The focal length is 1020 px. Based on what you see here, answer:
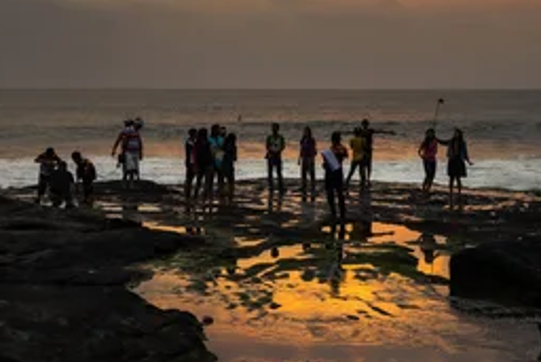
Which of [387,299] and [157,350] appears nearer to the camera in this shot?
[157,350]

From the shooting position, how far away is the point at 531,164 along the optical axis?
198 ft

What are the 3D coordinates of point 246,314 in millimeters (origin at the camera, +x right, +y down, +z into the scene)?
(-384, 2086, 15873)

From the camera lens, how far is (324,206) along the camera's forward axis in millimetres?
31821

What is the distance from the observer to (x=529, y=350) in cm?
1415

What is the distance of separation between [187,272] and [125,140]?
15849mm

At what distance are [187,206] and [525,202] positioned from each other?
1165 cm

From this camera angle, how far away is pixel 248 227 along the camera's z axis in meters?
26.5

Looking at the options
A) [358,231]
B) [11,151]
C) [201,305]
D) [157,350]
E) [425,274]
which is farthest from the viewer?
[11,151]

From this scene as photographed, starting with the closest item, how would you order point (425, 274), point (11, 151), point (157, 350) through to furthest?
point (157, 350) < point (425, 274) < point (11, 151)

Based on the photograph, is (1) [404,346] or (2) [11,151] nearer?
(1) [404,346]

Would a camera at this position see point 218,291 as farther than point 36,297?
Yes

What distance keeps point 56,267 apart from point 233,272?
11.3ft

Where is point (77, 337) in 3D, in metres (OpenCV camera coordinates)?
(-2.54, 2.05, 13.21)

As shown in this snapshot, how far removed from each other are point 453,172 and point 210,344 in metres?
22.0

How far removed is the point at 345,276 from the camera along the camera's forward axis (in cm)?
1926

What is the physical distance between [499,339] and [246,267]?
668cm

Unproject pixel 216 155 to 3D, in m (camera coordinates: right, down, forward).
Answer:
(-1.74, -0.81, 32.53)

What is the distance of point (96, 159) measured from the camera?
62.3 metres

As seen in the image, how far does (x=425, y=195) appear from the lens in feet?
118

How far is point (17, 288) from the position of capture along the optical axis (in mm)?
15068

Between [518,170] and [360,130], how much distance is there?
23089 mm

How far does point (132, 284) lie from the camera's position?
18043 mm
